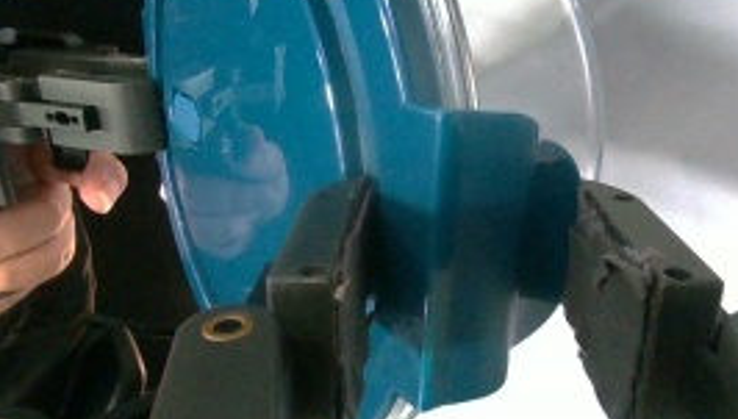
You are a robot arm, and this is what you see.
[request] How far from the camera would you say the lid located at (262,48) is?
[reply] 0.137 metres from the camera.
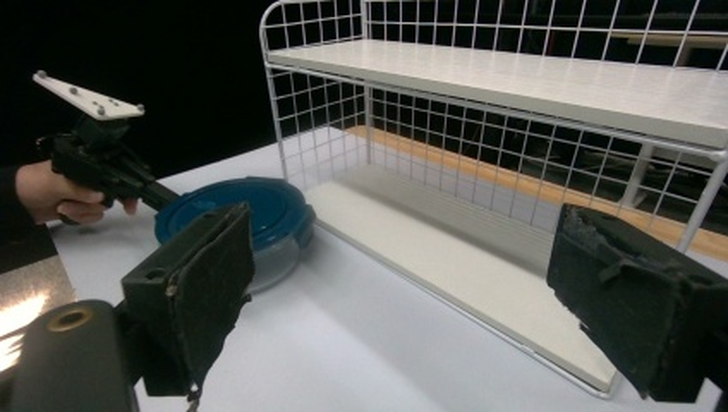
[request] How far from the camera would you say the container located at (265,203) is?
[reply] 0.400 metres from the camera.
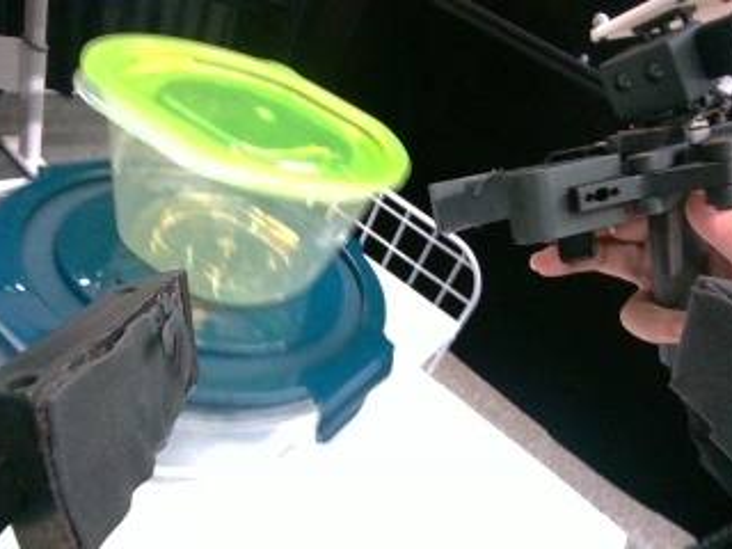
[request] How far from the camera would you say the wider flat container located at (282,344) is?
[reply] 0.174 metres from the camera.
